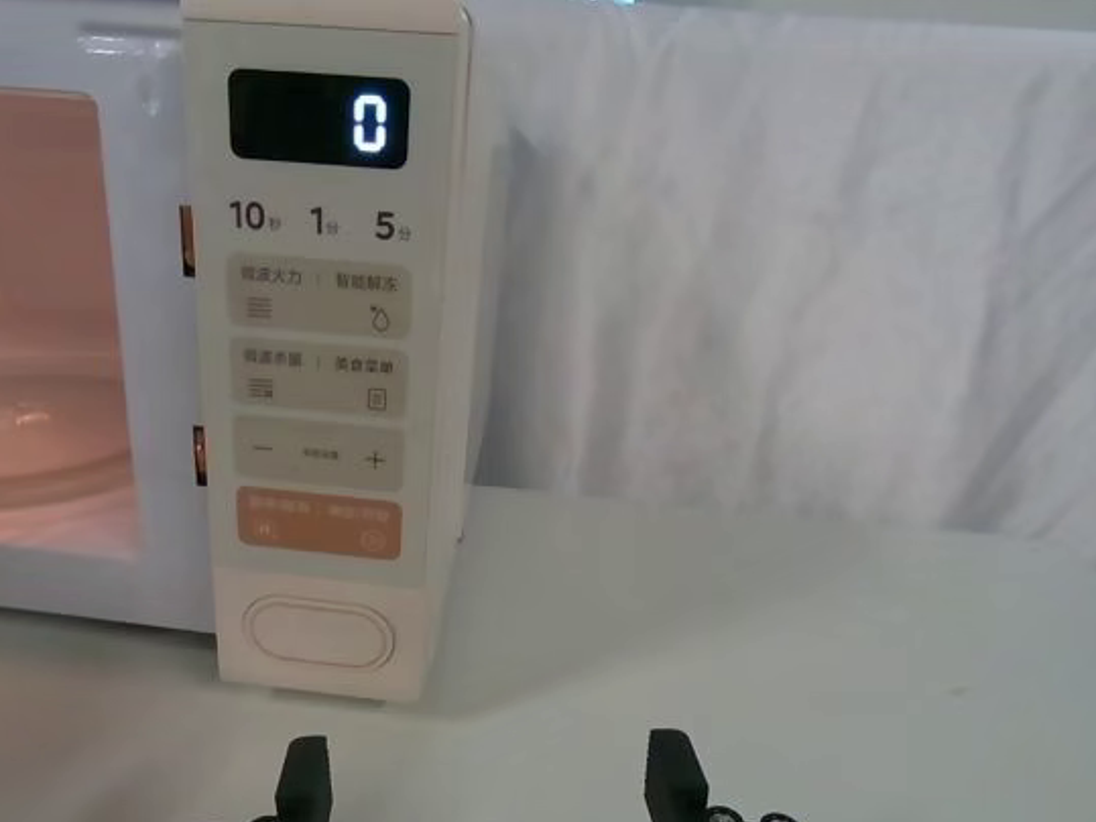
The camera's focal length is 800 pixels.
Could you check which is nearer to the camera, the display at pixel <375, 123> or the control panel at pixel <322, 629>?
the display
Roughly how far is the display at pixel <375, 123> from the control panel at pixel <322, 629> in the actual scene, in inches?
6.8 in
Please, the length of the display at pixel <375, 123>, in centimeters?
5.1 cm
